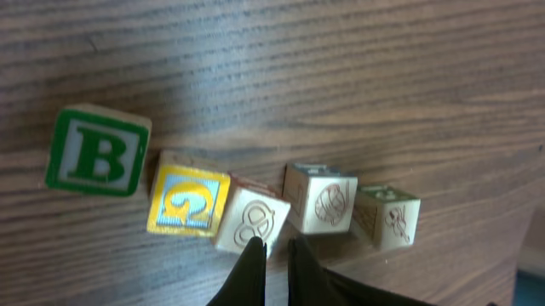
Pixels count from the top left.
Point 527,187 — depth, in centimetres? ~26.1 centimetres
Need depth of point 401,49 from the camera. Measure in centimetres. ~17.7 centimetres
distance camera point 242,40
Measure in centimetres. ~14.0 centimetres
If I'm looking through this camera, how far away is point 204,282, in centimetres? ~15.9 centimetres
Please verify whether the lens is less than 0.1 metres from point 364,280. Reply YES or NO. NO
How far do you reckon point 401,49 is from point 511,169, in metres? ~0.169 metres
